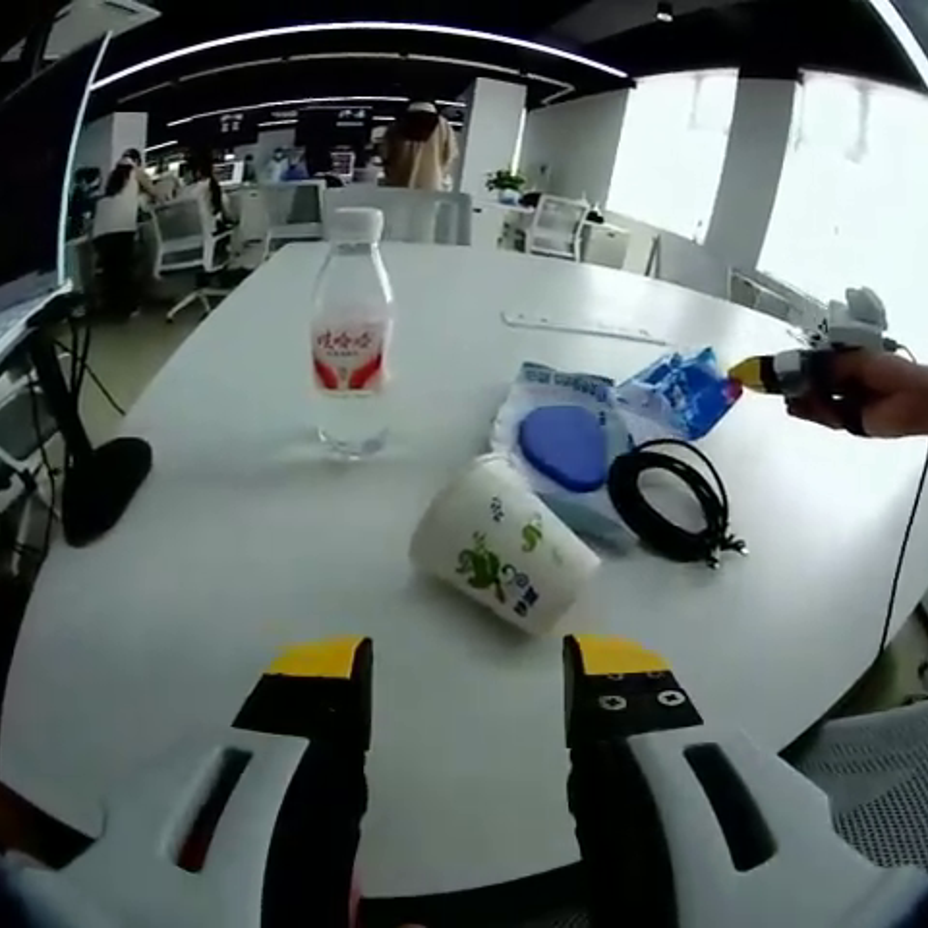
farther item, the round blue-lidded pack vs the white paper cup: the round blue-lidded pack
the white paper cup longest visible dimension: 81 millimetres
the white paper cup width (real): 58 millimetres
